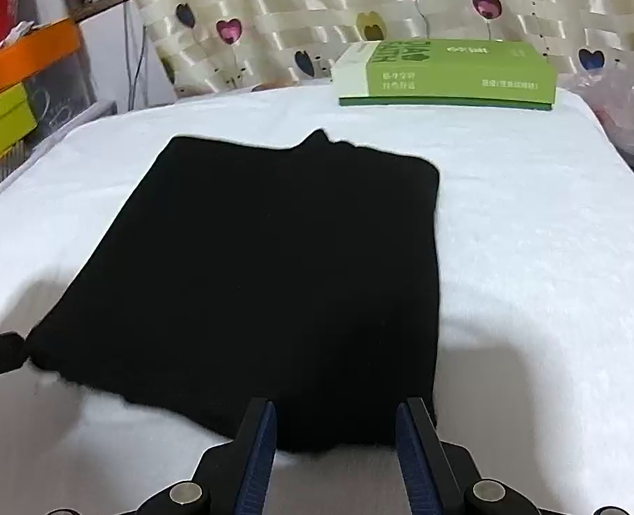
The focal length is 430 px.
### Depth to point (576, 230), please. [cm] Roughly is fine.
roughly 23 cm

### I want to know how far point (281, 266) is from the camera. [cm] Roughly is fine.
roughly 22 cm

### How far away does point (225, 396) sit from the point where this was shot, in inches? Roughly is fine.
roughly 7 in

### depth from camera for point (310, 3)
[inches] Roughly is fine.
roughly 22 in

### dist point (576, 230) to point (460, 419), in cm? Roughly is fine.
roughly 15 cm

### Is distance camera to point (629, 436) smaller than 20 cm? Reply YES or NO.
YES

